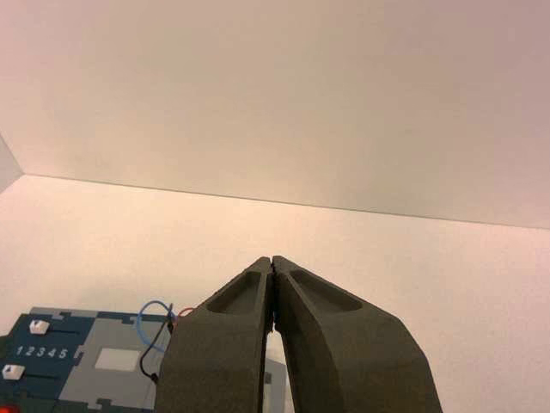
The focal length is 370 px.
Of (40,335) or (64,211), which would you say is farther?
(64,211)

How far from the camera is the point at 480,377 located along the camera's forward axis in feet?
1.490

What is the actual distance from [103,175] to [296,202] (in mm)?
430

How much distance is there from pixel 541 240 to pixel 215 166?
0.556 m

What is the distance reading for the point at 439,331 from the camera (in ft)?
1.639

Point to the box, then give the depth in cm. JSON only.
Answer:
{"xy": [60, 362], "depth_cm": 40.8}

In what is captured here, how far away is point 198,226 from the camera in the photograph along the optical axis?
2.216 ft

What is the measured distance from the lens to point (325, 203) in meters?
0.690

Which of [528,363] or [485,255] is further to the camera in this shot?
[485,255]

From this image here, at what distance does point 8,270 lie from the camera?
24.47 inches

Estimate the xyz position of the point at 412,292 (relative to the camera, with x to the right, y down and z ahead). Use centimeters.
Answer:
(20.0, 12.5, 54.6)

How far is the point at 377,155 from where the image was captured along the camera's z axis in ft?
1.963

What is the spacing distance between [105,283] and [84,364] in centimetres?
20.2

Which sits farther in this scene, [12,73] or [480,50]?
[12,73]

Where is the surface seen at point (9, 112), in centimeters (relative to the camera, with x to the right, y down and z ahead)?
(-55.3, -19.7, 71.8)

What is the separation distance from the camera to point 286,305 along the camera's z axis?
0.114m

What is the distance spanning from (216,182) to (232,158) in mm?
74

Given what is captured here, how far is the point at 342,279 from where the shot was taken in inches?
22.44
